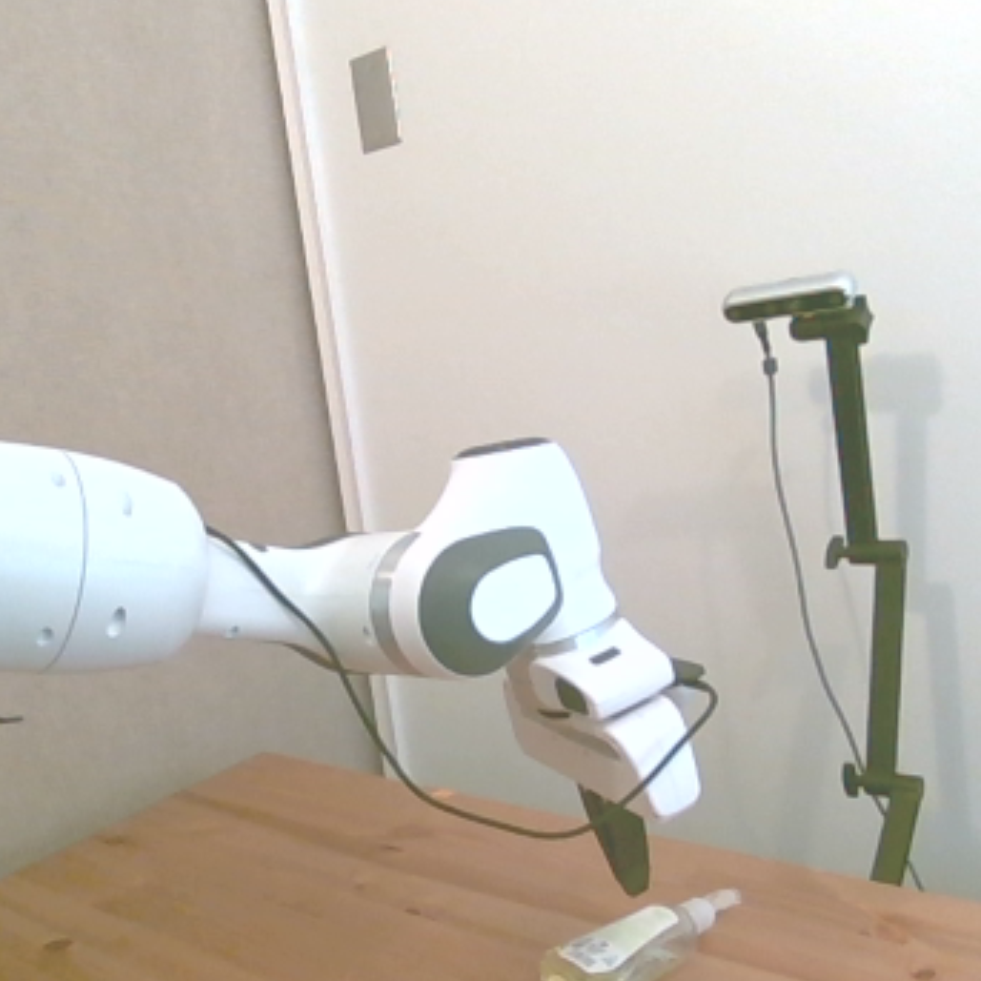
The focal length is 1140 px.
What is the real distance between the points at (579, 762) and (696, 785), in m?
0.10
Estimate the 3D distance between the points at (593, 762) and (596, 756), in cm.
0.9
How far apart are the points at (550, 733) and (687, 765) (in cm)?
13.3
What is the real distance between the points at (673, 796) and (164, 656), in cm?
33.6
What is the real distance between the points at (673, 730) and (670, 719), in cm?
0.7
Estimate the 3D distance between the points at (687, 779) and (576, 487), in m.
0.20
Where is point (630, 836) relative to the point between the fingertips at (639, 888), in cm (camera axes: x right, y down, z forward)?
-1.2, -4.4, -3.1
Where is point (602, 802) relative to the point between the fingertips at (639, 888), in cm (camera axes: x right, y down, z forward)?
-3.2, -6.8, -3.1
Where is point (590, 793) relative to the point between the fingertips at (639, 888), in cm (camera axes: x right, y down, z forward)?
-3.9, -7.3, -1.8
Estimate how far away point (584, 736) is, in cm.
77.9
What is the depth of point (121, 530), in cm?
51.5
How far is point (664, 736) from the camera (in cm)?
71.2
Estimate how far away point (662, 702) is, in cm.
72.1
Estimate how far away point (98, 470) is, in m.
0.52
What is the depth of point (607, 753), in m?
0.75
